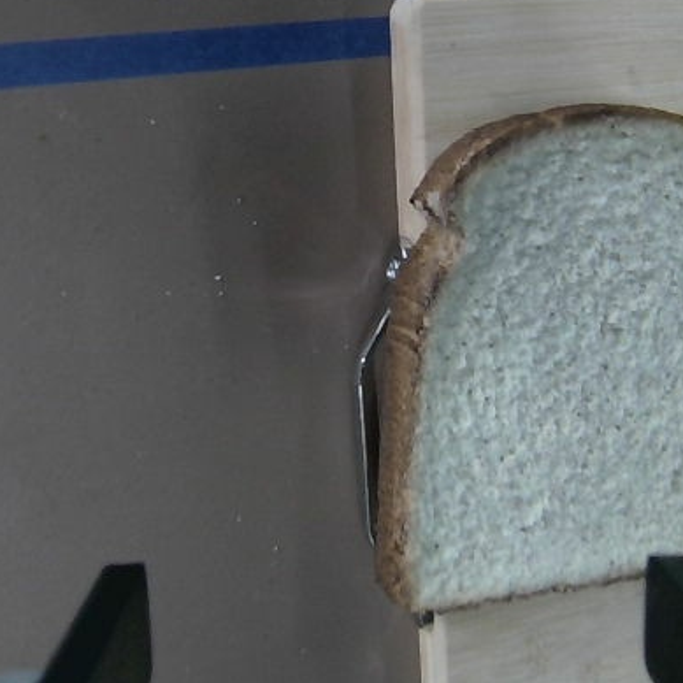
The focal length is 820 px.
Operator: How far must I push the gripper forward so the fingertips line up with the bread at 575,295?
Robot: 6.1 cm.
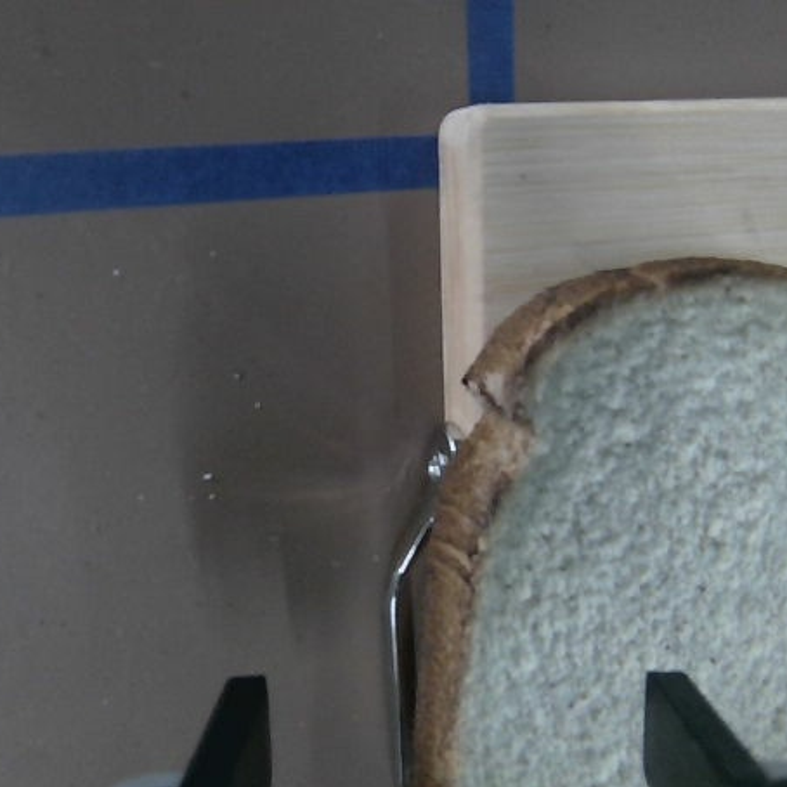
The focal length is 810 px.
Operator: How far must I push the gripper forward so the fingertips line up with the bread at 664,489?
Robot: 1.0 cm.
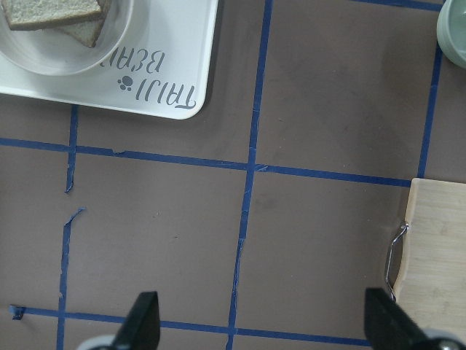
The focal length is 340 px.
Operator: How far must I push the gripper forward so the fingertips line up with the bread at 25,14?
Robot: 25.5 cm.
